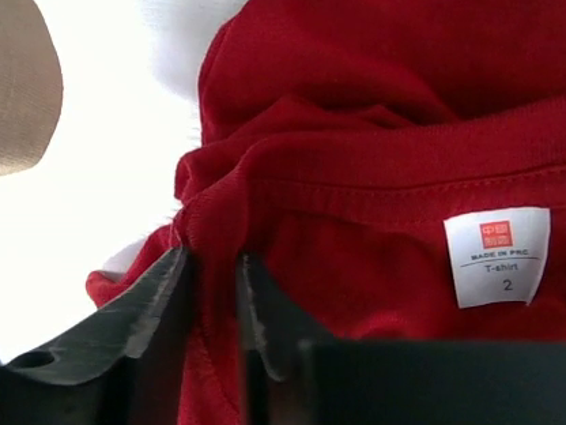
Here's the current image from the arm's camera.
Q1. Is the spot at [347, 60] at less than 8 in from the camera? Return a boolean.
A1. true

Q2. the depth at the white size label near [497, 256] in inches? Leave out the unit.
A2. 5.7

Q3. The spot at [7, 424] or the spot at [214, 375]: which one is farther away from the camera?
A3. spot at [214, 375]

